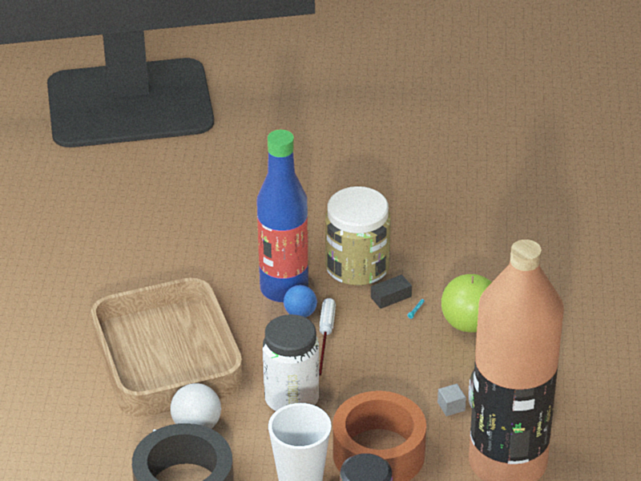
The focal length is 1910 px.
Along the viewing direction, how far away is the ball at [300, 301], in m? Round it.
2.3 meters
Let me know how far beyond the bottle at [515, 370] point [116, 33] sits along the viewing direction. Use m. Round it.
0.6 meters
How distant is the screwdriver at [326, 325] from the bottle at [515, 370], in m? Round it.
0.4 meters
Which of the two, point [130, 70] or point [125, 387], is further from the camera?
point [130, 70]
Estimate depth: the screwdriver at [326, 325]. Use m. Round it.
2.3 meters
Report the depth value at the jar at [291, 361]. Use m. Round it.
2.1 meters
